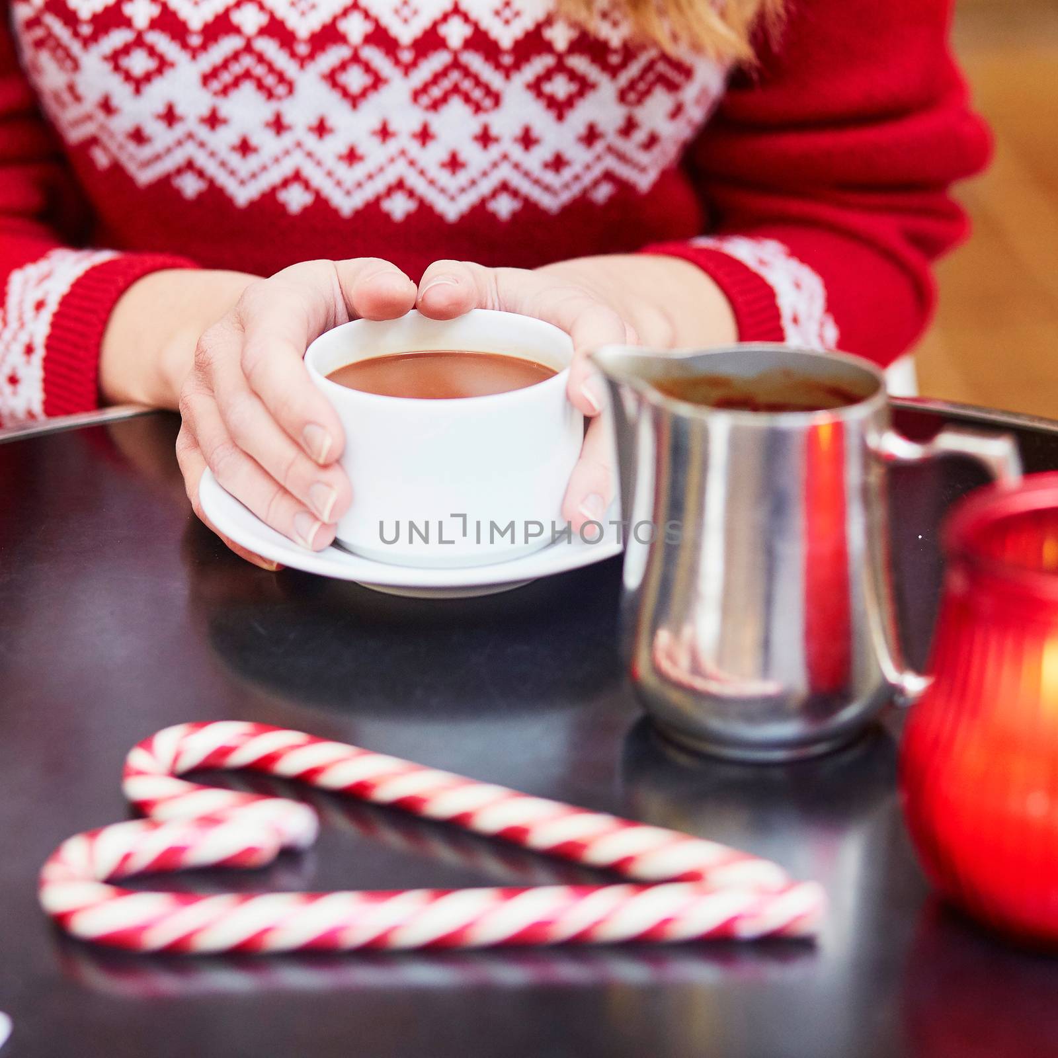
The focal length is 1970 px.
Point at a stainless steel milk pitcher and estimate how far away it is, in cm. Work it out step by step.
Location: (762, 551)
Edges: (752, 345), (775, 758)
Span in pixels = √((775 − 752)² + (758 − 345)²) = 414 px
Physical span ≈ 10.1 cm
Depth = focal length × physical span / span in pixels = 1970 × 10.1 / 414 = 48.1 cm
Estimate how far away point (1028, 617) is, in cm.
42.7
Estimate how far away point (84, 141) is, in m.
0.83
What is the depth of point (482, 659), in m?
0.56
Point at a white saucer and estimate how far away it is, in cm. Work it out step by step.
Location: (399, 574)
Edges: (209, 518), (618, 553)
Span in pixels = √((618 − 209)² + (553 − 518)²) = 410 px
Physical span ≈ 12.0 cm
Depth = focal length × physical span / span in pixels = 1970 × 12.0 / 410 = 57.7 cm
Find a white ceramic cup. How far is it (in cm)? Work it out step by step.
Location: (453, 444)
Edges: (366, 320), (527, 553)
Span in pixels = √((527 − 366)² + (553 − 320)²) = 283 px
Physical span ≈ 8.2 cm
Depth = focal length × physical span / span in pixels = 1970 × 8.2 / 283 = 57.1 cm
